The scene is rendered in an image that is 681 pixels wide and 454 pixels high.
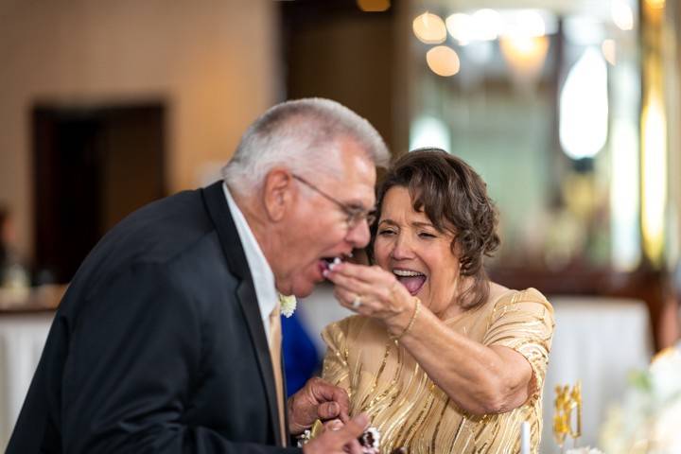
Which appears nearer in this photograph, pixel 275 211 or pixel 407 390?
pixel 275 211

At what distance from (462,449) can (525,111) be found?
12.9 meters

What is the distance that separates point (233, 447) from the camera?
2866mm

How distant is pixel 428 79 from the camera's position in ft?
54.5

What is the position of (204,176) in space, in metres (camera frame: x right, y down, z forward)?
(-1.36, -0.51, 18.60)

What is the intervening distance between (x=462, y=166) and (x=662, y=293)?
39.1ft

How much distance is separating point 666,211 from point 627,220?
1.17 ft

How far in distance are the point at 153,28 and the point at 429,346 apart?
16.6m

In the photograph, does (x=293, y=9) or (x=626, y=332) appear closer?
(x=626, y=332)

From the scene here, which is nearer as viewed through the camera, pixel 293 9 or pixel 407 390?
pixel 407 390

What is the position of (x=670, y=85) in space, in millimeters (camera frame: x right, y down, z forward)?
(2912, -1249, 16369)

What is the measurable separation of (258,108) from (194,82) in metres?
0.93

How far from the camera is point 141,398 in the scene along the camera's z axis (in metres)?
2.78

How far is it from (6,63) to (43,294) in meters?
7.14

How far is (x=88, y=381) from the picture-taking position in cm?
282

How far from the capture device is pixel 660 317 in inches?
621

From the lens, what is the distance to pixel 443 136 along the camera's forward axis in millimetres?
16806

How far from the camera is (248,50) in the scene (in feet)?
62.1

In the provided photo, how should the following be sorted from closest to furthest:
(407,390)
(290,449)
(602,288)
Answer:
(290,449) < (407,390) < (602,288)

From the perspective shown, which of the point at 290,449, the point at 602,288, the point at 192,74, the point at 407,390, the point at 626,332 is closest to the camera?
the point at 290,449

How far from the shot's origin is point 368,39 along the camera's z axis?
20409 millimetres

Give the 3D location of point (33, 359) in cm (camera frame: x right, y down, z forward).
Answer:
(-153, 66, 926)

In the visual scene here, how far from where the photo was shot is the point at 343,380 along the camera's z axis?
4386 millimetres
